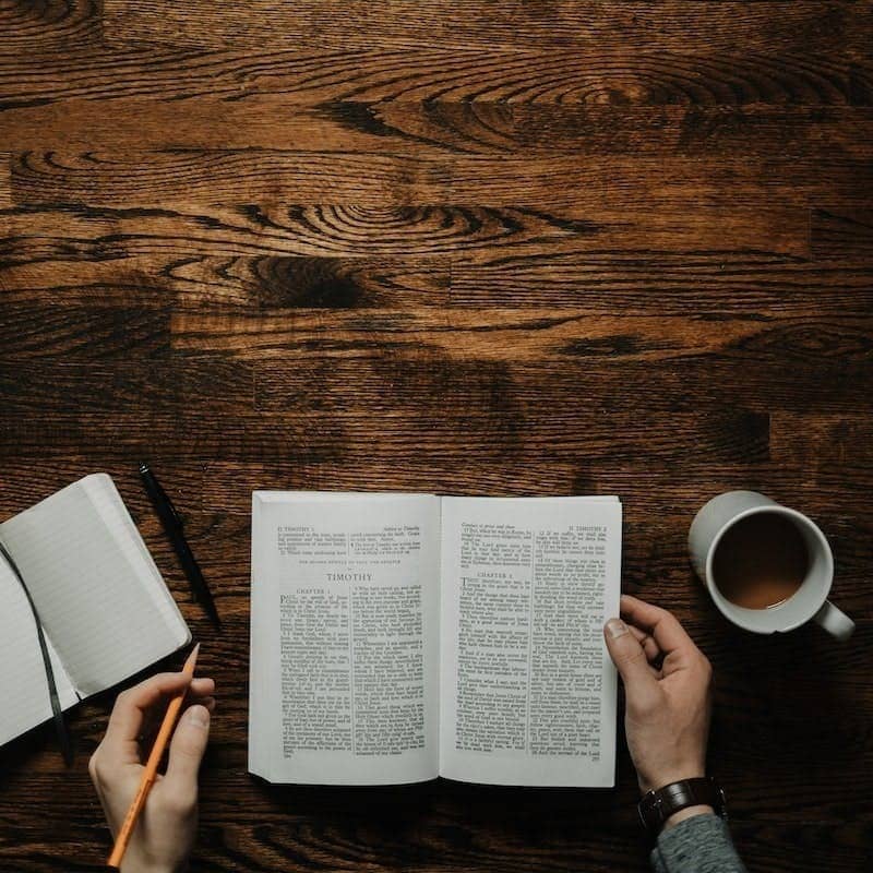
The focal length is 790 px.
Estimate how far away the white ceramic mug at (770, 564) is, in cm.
76.0
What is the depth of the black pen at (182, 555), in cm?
84.8
